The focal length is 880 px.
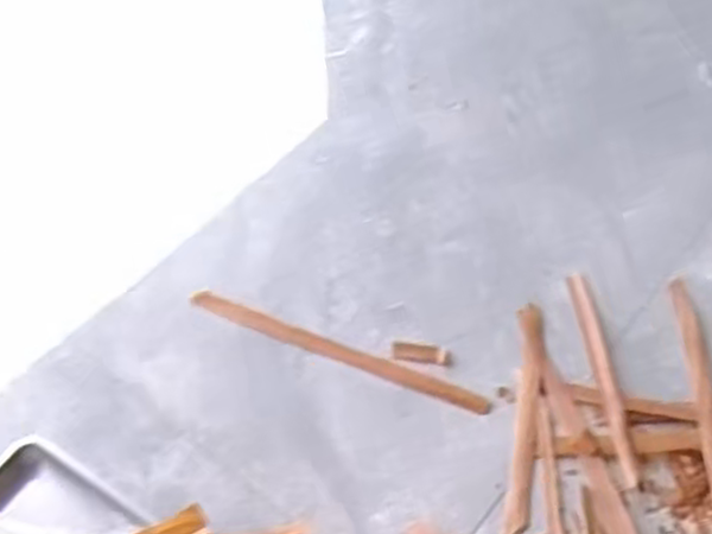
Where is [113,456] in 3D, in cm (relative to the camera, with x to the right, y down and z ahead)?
(-20.3, 15.9, 74.4)

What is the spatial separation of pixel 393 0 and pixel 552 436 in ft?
1.945

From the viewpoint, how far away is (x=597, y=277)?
83.2 centimetres

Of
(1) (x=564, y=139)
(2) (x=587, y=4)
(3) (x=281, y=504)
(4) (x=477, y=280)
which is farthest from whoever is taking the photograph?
(2) (x=587, y=4)

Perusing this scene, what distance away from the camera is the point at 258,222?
88.2cm

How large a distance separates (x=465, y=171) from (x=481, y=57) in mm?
177

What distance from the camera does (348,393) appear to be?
2.525ft

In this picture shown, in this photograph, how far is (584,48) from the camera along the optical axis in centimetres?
101.6

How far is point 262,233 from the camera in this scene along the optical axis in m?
0.873

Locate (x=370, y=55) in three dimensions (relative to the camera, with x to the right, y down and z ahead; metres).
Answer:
(0.017, -0.244, 1.024)

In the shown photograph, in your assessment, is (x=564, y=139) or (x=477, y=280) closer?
(x=477, y=280)

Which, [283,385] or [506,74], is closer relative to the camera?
[283,385]

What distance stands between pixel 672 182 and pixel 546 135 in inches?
5.52

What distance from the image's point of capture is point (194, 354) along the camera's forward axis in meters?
0.803

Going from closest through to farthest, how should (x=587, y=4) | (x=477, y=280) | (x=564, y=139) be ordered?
(x=477, y=280) < (x=564, y=139) < (x=587, y=4)

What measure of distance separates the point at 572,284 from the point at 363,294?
199 millimetres

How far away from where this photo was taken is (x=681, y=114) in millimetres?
956

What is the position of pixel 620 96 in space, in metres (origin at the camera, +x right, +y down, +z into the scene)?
(0.293, -0.189, 0.972)

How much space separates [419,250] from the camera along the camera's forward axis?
853 mm

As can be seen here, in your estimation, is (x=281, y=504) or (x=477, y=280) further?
(x=477, y=280)

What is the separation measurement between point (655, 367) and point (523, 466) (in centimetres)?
15.5

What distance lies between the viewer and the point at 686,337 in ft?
2.543

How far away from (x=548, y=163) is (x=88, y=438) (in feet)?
1.730
